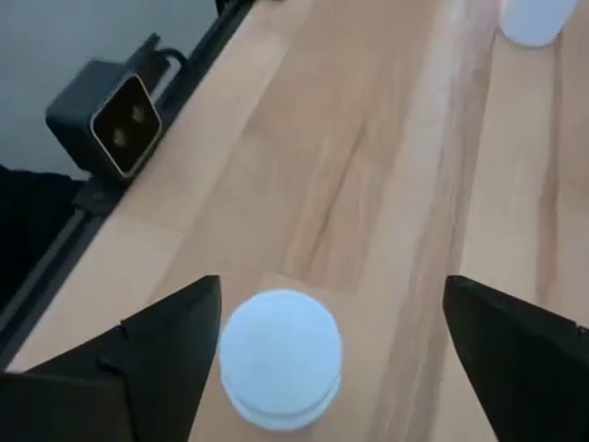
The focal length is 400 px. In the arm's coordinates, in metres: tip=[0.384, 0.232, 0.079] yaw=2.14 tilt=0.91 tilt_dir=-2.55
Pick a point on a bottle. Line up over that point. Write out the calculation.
Bottle: at (531, 32)
Spot straight below the gripper: (320, 359)
Error right in the image ≈ 0.154 m
Error up in the image ≈ 0.216 m
Image right, in the arm's axes = (cos(yaw), sin(yaw)) = (cos(2.14), sin(2.14)) = (-0.539, 0.842)
Image up, in the arm's axes = (-sin(yaw), cos(yaw)) = (-0.842, -0.539)
Move = error right × image right + error up × image up = 0.154 × (-0.539, 0.842) + 0.216 × (-0.842, -0.539) = (-0.265, 0.013) m
Goal = tip + move = (0.384, 0.232) + (-0.265, 0.013) = (0.119, 0.245) m
Distance to move = √((-0.265)² + 0.013²) = 0.265 m
Lined up before moving (within 0.02 m)? 0.265 ≥ 0.02, so no
